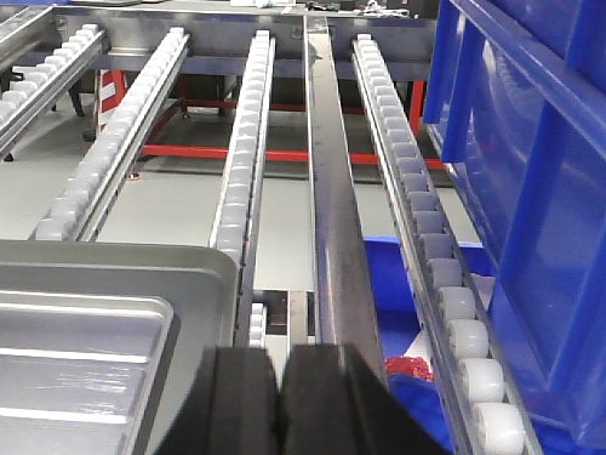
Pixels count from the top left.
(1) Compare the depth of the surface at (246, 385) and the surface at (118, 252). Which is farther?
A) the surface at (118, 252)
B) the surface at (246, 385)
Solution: A)
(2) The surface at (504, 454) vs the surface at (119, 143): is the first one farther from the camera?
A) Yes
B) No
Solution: B)
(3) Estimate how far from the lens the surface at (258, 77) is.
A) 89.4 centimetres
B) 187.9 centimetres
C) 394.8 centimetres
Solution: A)
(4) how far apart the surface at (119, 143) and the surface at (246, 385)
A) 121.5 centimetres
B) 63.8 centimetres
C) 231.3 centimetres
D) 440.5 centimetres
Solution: B)
